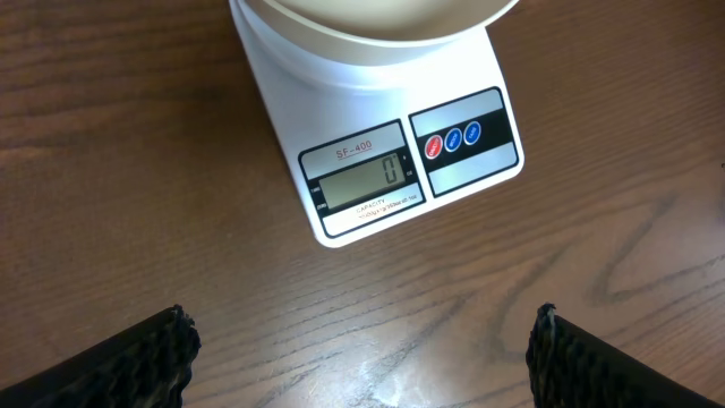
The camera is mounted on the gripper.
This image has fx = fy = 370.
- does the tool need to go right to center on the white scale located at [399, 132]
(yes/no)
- Yes
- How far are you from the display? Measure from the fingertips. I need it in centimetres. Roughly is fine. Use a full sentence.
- The gap between the jaw tips and the display is about 14 centimeters.
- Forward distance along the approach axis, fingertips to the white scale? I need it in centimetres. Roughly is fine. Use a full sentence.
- Measured along the approach axis, the fingertips are short of the white scale by 15 centimeters.
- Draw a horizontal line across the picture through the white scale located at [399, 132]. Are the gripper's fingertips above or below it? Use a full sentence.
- In the picture, the gripper's fingertips are below the white scale located at [399, 132].
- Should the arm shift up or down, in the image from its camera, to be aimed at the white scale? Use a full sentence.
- To point right at the white scale, the image-frame shift for the gripper is up.
